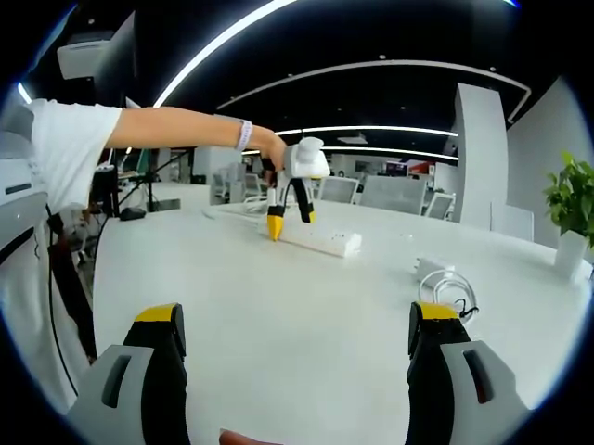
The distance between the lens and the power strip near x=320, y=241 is 34.2 centimeters.
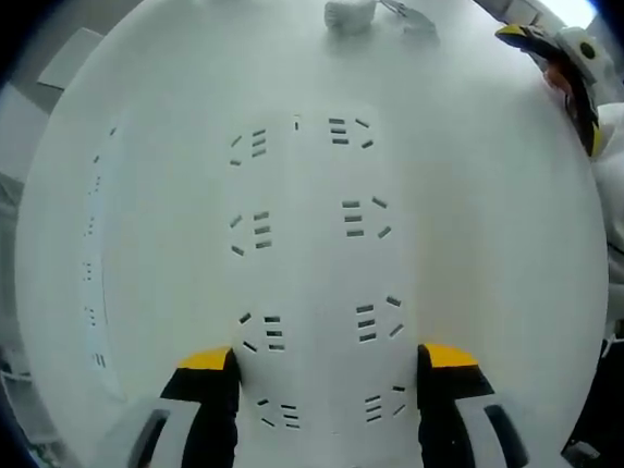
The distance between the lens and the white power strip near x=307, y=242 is 9.1 centimeters.
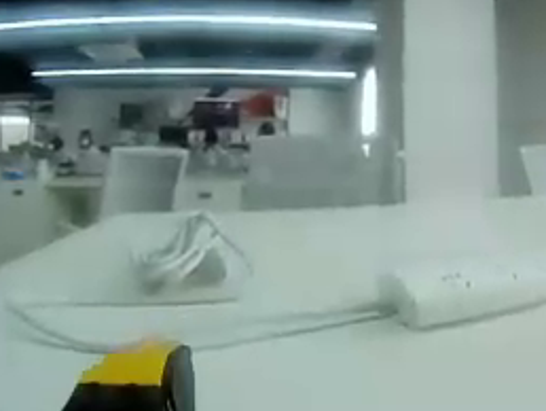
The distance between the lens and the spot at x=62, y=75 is 507.1 centimeters.
